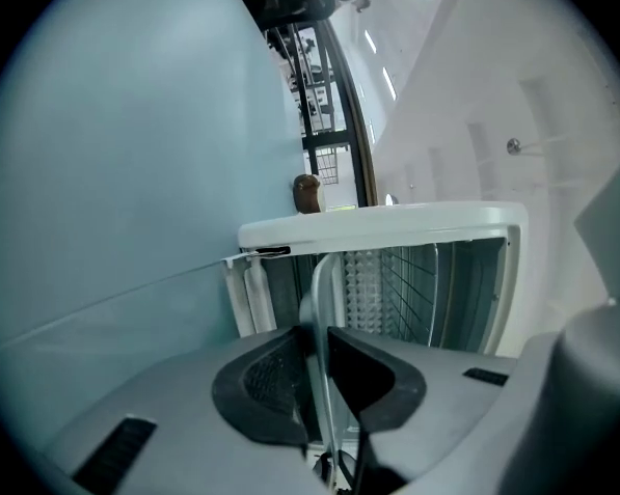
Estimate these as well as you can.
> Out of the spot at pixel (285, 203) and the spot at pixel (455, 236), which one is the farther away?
The farther one is the spot at pixel (285, 203).
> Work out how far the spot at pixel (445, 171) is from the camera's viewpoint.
About 264.9 cm from the camera.
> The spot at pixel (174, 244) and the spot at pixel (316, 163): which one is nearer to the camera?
The spot at pixel (174, 244), by the look of it.
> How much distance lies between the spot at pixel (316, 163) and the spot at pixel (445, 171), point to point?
I'd say 384.0 cm.
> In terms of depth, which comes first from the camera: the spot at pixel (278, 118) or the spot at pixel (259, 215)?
Closer: the spot at pixel (259, 215)
